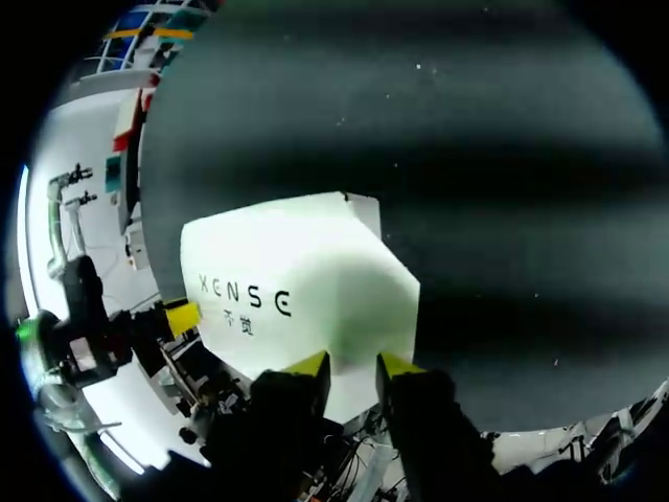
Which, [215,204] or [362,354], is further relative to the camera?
[215,204]

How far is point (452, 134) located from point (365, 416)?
3.813 feet

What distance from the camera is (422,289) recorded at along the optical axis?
5.17 inches

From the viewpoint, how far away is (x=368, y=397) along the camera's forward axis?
4.35 inches

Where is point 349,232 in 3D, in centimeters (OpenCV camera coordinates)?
(0.0, -1.6, 9.8)

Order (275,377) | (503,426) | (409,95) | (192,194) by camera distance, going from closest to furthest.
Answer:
(275,377), (409,95), (503,426), (192,194)

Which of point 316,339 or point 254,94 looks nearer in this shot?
point 316,339

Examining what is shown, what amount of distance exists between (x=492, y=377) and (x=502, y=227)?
10.9 centimetres

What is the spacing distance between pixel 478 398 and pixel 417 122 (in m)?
0.204

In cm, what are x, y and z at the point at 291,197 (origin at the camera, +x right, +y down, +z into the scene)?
(-4.5, -5.4, 15.6)

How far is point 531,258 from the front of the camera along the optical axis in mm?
94

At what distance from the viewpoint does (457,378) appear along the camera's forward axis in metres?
0.137

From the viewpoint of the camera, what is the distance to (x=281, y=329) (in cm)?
12.6

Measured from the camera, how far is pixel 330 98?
0.118 m

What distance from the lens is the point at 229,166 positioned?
0.180 metres

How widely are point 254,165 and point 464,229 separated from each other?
172mm

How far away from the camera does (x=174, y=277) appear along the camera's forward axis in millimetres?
347

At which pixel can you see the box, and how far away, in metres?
[294,263], 0.112 metres
